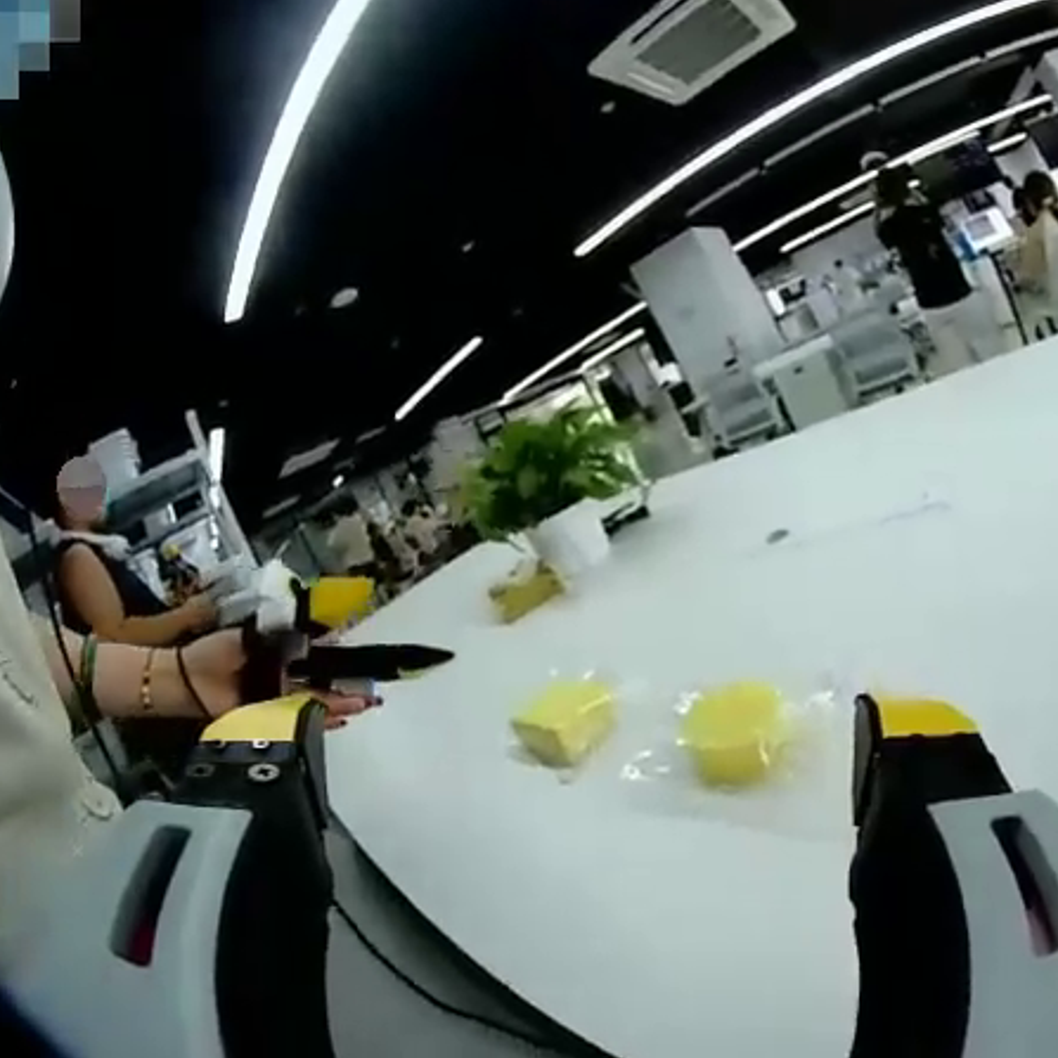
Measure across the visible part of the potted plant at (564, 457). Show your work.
Real size ~ 27.9 cm
Endpoints: (525, 537), (589, 410)
Apparent size = sqrt((589 - 525)**2 + (537 - 410)**2) = 142 px
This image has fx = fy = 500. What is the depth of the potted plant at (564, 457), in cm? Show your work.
Distance = focal length * real size / apparent size = 500 * 27.9 / 142 = 98.2 cm
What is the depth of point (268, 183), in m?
1.59
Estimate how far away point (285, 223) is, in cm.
213.8
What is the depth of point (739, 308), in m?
5.22
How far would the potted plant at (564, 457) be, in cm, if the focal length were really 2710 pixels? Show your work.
Distance = focal length * real size / apparent size = 2710 * 27.9 / 142 = 532.5 cm
